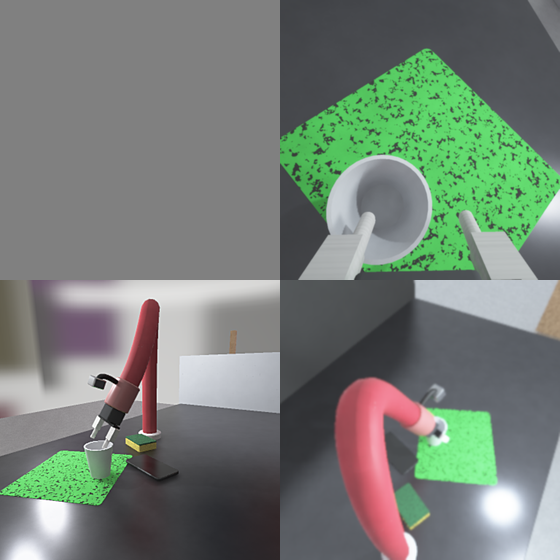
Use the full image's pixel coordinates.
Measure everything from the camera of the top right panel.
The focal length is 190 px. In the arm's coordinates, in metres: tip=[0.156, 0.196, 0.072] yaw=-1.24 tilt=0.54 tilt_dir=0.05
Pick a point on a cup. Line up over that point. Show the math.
Cup: at (388, 202)
Going straight down, the gripper lands at: (409, 216)
Gap right in the image ≈ -0.020 m
Gap up in the image ≈ 0.013 m
Image right, in the arm's axes = (cos(yaw), sin(yaw)) = (cos(-1.24), sin(-1.24)) = (0.325, -0.946)
Image up, in the arm's axes = (-sin(yaw), cos(yaw)) = (0.946, 0.325)
Move = gap right · image right + gap up · image up = -0.020 · (0.325, -0.946) + 0.013 · (0.946, 0.325) = (0.006, 0.023) m
Goal = tip + move = (0.156, 0.196) + (0.006, 0.023) = (0.162, 0.219) m
Distance to move = √(0.006² + 0.023²) = 0.024 m
Already lined up (within 0.02 m)? 0.024 ≥ 0.02, so no
